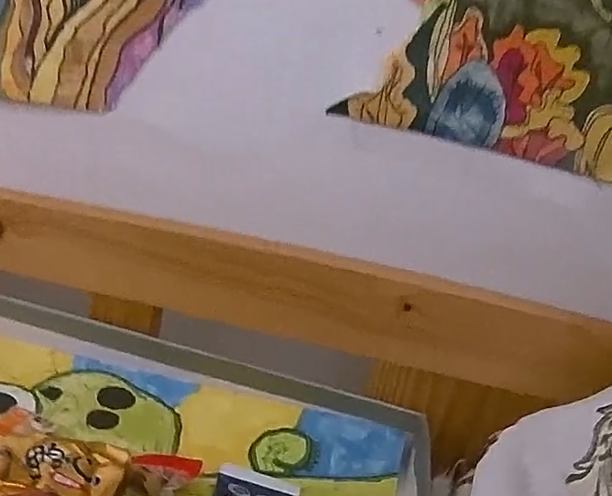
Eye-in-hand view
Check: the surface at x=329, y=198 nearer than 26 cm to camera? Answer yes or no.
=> no
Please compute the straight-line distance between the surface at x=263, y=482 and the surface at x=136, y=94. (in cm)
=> approximately 29.4 cm
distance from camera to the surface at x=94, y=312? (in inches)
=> approximately 17.3 in
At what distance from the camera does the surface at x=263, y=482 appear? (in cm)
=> approximately 35.8 cm
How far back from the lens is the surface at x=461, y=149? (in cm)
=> approximately 46.0 cm
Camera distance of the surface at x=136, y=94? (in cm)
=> approximately 48.9 cm
